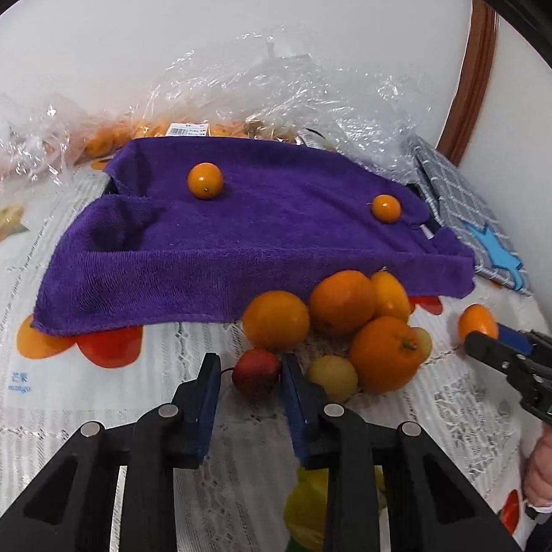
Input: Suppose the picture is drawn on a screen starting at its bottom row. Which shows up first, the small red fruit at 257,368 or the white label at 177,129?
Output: The small red fruit.
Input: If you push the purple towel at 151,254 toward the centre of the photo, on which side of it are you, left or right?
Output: Left.
